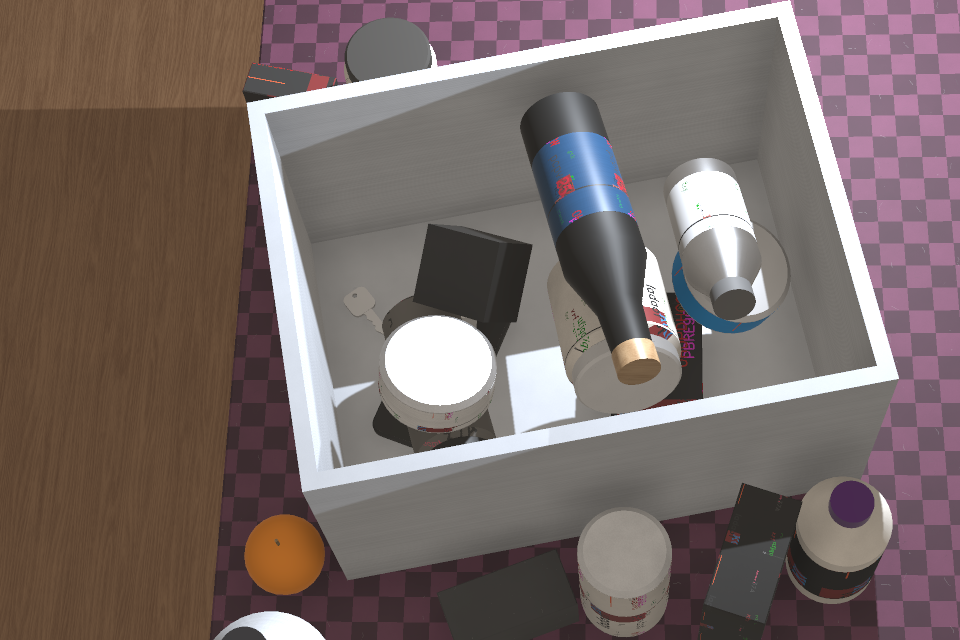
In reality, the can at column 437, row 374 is 0.08 meters wide.
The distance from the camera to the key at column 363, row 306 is 1.49 meters.
